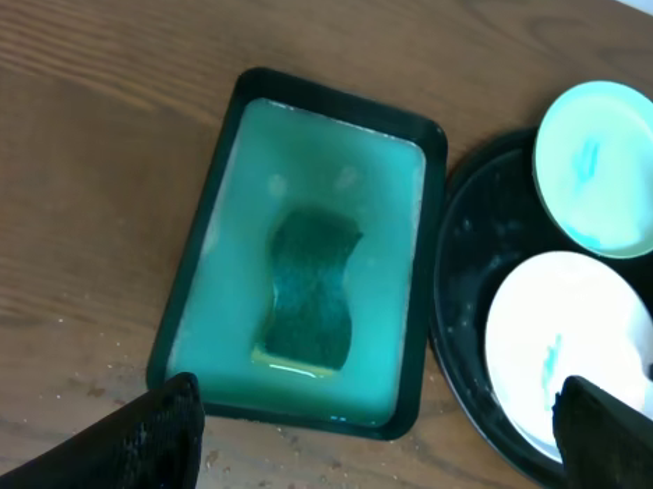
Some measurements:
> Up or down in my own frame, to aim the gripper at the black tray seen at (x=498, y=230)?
down
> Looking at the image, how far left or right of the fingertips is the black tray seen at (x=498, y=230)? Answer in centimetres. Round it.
11 to the right
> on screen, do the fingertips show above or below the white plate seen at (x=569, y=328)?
below
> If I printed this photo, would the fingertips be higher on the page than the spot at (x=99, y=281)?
no
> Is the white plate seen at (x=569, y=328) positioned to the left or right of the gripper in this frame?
right
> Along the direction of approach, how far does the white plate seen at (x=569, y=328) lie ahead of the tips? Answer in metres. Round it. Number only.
0.27
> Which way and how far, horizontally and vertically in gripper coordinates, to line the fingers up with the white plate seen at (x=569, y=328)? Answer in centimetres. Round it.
18 to the right, then 19 down
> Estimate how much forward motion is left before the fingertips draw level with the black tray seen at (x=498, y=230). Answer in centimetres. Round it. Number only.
32
